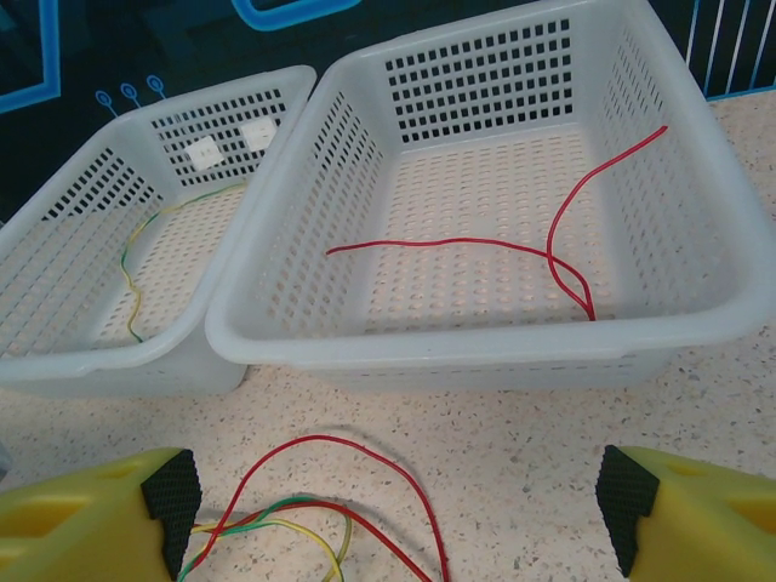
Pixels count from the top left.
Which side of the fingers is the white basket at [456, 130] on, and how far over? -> Right by 62 mm.
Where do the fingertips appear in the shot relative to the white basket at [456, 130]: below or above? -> Below.
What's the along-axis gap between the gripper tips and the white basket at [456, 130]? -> 422 mm.
